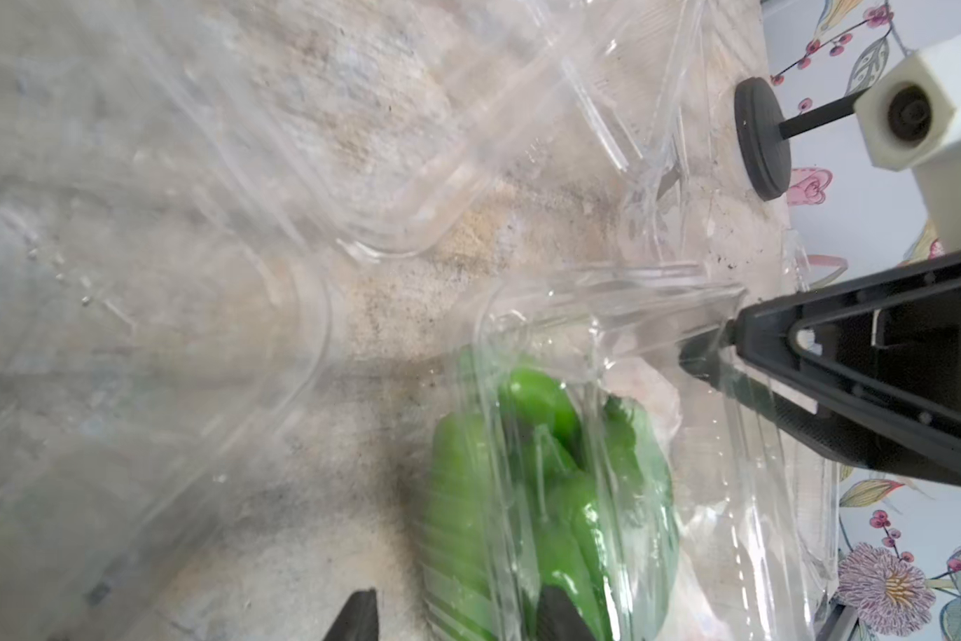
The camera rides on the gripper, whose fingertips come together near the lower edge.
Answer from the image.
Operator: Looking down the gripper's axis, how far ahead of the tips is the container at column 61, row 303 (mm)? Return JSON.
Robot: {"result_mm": 29}
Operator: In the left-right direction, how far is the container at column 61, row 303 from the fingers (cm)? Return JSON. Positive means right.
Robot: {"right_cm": -8}
